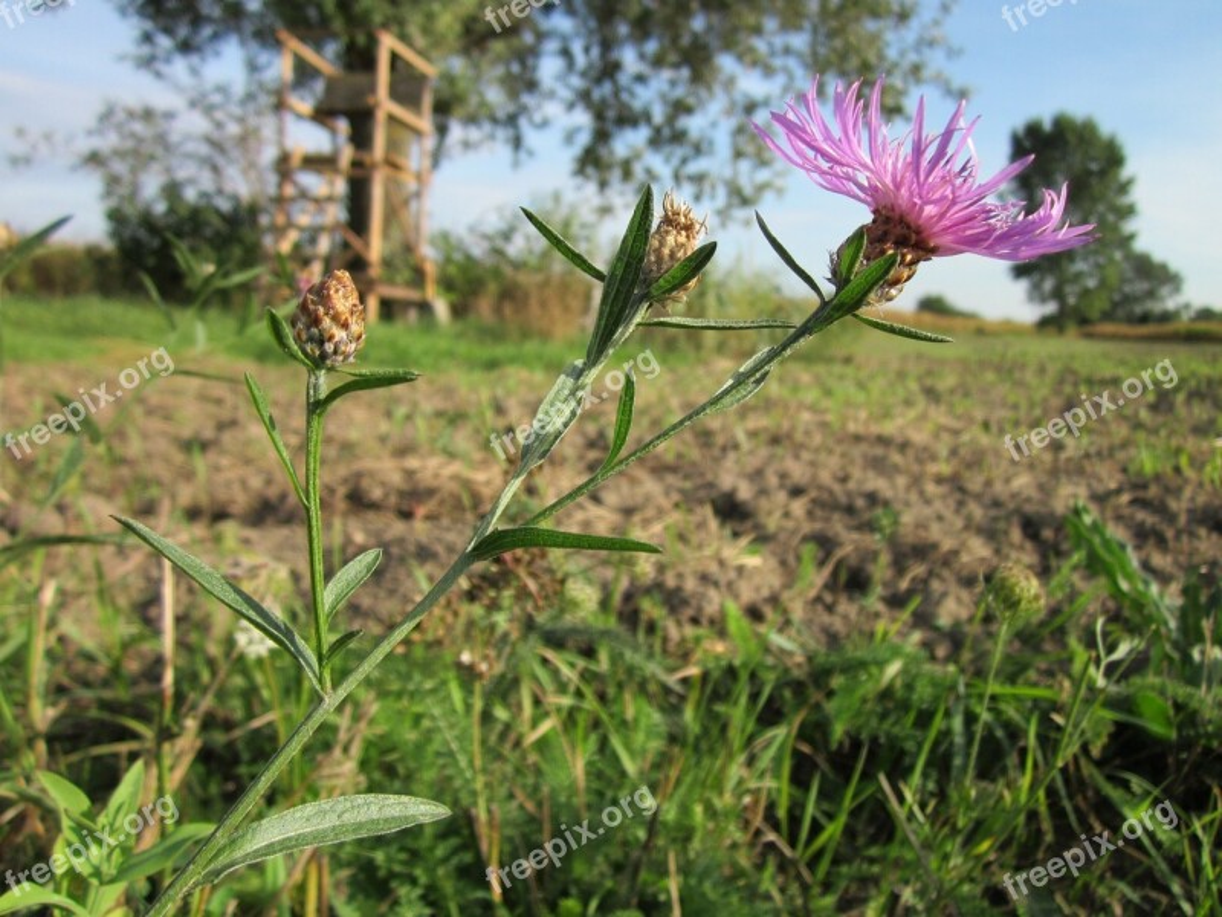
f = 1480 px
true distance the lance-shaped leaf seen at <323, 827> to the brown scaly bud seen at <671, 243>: 10 cm
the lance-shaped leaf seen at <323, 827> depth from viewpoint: 21 cm
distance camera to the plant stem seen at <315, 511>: 20 cm
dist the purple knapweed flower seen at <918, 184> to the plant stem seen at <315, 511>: 10 cm
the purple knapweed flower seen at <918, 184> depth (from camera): 21 cm
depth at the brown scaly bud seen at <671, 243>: 22 cm
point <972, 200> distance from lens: 22 cm
